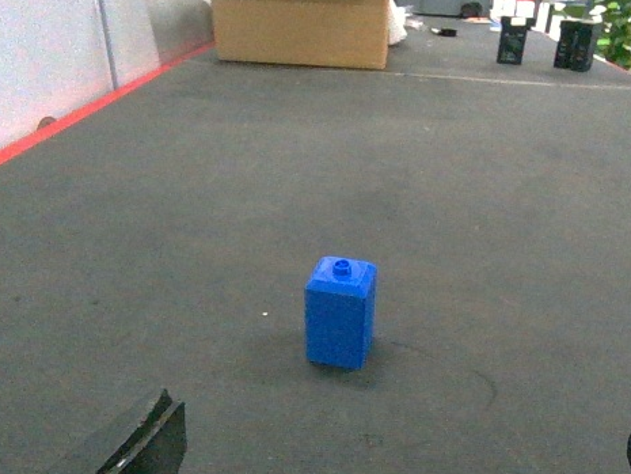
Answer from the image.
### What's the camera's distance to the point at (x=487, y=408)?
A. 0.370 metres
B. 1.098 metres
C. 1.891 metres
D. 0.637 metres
A

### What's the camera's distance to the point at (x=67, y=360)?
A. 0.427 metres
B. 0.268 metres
A

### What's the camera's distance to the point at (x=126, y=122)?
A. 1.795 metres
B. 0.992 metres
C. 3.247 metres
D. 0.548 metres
B

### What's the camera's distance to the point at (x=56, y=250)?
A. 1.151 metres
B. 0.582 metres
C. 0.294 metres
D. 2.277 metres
B

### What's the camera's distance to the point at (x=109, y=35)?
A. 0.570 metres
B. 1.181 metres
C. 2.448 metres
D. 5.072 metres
B

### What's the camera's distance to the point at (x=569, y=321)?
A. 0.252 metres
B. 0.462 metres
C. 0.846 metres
B

